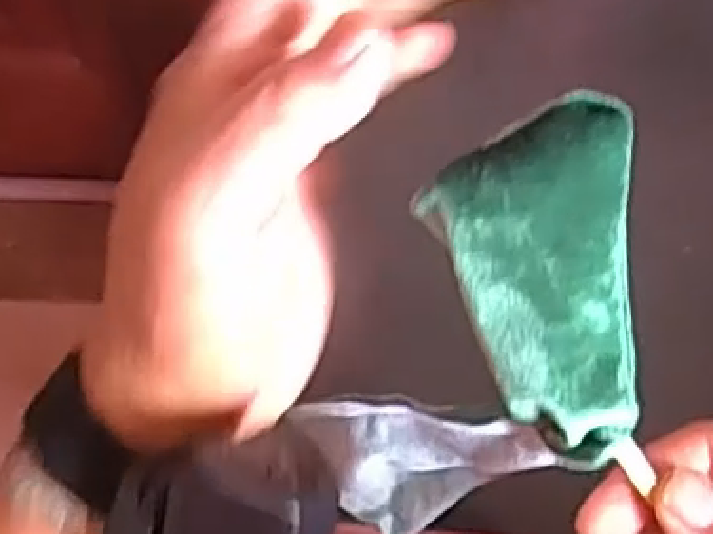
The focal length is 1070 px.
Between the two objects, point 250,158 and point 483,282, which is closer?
point 250,158

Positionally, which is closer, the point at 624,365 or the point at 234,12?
the point at 234,12

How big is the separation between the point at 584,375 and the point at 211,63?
0.115m

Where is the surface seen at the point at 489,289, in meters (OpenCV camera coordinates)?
(0.031, 0.005, 0.250)

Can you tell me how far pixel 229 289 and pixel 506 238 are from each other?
0.208 ft

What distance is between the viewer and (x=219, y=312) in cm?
23.3

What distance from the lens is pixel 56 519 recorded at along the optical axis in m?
0.253

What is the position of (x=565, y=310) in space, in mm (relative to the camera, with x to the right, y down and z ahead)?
(49, 10, 249)

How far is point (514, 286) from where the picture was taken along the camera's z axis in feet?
0.809

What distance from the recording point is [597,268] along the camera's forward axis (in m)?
0.247

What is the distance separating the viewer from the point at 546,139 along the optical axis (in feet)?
0.774

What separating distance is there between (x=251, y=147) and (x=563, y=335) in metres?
0.088

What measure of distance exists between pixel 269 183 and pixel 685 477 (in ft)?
0.481

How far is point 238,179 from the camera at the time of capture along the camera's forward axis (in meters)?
0.221

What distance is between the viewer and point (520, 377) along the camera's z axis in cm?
26.0

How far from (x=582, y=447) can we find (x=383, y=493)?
10.8 centimetres

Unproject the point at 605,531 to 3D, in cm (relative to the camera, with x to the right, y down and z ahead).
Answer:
(6.9, 7.3, 29.6)

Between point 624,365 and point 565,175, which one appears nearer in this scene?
point 565,175

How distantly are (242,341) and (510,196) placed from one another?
0.069 m

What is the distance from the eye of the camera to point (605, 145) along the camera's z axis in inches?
9.27

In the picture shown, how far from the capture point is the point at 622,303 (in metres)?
0.262
